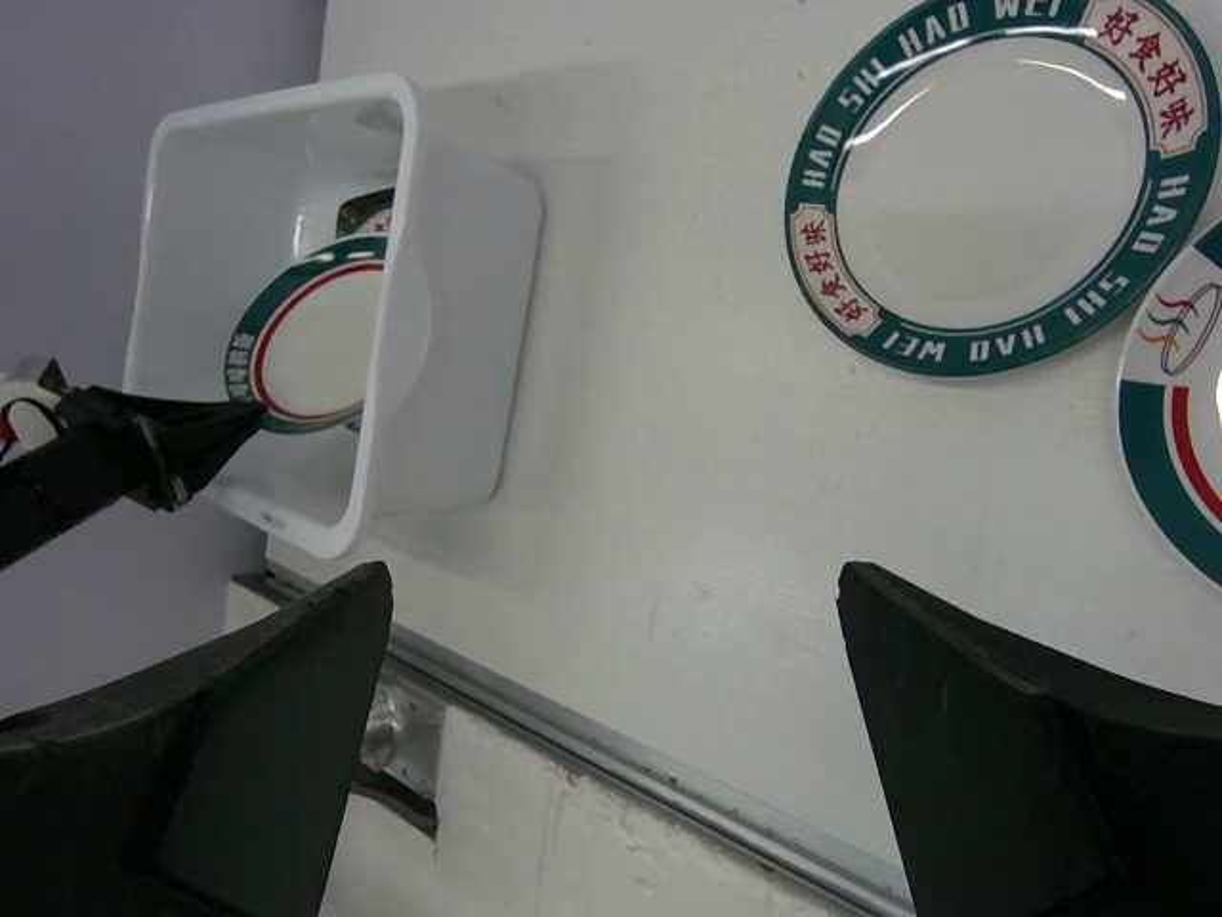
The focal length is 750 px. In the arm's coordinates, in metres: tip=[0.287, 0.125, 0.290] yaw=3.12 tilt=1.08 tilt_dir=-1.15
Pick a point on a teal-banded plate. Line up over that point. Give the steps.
Teal-banded plate: at (1003, 182)
Spot straight below the gripper: (977, 544)
Gap right in the image ≈ 0.023 m
Gap up in the image ≈ 0.184 m
Image right, in the arm's axes = (cos(yaw), sin(yaw)) = (cos(3.12), sin(3.12)) = (-1.000, 0.022)
Image up, in the arm's axes = (-sin(yaw), cos(yaw)) = (-0.022, -1.000)
Move = gap right × image right + gap up × image up = 0.023 × (-1.000, 0.022) + 0.184 × (-0.022, -1.000) = (-0.027, -0.183) m
Goal = tip + move = (0.287, 0.125) + (-0.027, -0.183) = (0.260, -0.058) m
Length of the move = √((-0.027)² + (-0.183)²) = 0.185 m
Lined up to begin with (within 0.02 m)? 0.185 ≥ 0.02, so no
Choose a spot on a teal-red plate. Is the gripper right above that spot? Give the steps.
Teal-red plate: at (1184, 440)
Spot straight below the gripper: (977, 544)
Gap right in the image ≈ 0.089 m
Gap up in the image ≈ 0.047 m
Image right, in the arm's axes = (cos(yaw), sin(yaw)) = (cos(3.12), sin(3.12)) = (-1.000, 0.022)
Image up, in the arm's axes = (-sin(yaw), cos(yaw)) = (-0.022, -1.000)
Move = gap right × image right + gap up × image up = 0.089 × (-1.000, 0.022) + 0.047 × (-0.022, -1.000) = (-0.090, -0.045) m
Goal = tip + move = (0.287, 0.125) + (-0.090, -0.045) = (0.197, 0.080) m
Length of the move = √((-0.090)² + (-0.045)²) = 0.101 m
Lined up (within 0.02 m)? 0.101 ≥ 0.02, so no
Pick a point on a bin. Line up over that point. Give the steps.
Bin: at (459, 211)
Spot straight below the gripper: (977, 544)
Gap right in the image ≈ -0.283 m
Gap up in the image ≈ 0.219 m
Image right, in the arm's axes = (cos(yaw), sin(yaw)) = (cos(3.12), sin(3.12)) = (-1.000, 0.022)
Image up, in the arm's axes = (-sin(yaw), cos(yaw)) = (-0.022, -1.000)
Move = gap right × image right + gap up × image up = -0.283 × (-1.000, 0.022) + 0.219 × (-0.022, -1.000) = (0.278, -0.225) m
Goal = tip + move = (0.287, 0.125) + (0.278, -0.225) = (0.565, -0.100) m
Length of the move = √(0.278² + (-0.225)²) = 0.358 m
Lined up to begin with (within 0.02 m)? 0.358 ≥ 0.02, so no
